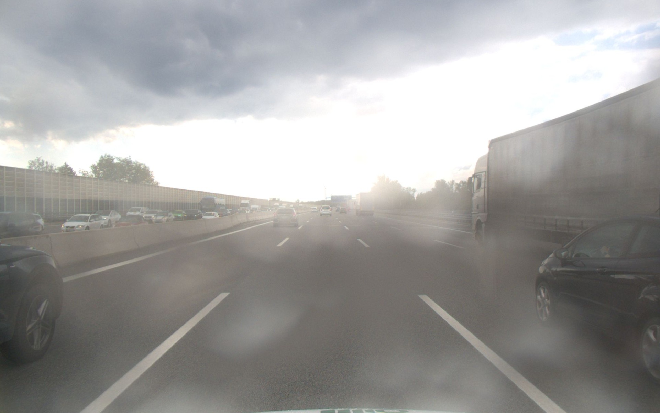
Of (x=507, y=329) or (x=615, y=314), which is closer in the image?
(x=615, y=314)

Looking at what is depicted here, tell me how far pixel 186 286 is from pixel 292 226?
29176 millimetres

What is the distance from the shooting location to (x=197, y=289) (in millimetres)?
10563

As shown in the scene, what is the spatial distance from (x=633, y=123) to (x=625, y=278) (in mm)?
7809

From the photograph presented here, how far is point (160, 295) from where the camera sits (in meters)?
9.95

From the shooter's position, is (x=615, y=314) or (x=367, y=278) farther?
(x=367, y=278)

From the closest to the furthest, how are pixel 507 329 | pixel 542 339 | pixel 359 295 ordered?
pixel 542 339
pixel 507 329
pixel 359 295

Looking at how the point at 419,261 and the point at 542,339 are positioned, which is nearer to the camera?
the point at 542,339

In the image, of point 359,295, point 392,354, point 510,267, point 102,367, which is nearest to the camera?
point 102,367

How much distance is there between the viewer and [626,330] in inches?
211

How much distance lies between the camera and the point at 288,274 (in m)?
13.1

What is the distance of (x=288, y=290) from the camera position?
34.2 ft

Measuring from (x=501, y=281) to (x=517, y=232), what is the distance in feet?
24.1

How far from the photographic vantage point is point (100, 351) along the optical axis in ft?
19.7

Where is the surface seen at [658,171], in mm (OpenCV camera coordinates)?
(6401, -595, 11009)

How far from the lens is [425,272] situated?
44.8 ft

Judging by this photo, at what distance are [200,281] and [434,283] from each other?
493 cm

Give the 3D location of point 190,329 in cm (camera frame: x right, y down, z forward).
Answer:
(-185, 154, 709)

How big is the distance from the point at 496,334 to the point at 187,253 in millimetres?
13819

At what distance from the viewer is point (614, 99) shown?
1277 centimetres

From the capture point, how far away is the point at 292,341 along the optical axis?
6473 millimetres

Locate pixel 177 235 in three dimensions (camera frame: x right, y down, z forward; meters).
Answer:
(-7.19, 1.40, 25.26)

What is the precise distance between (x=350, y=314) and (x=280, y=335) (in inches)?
61.3
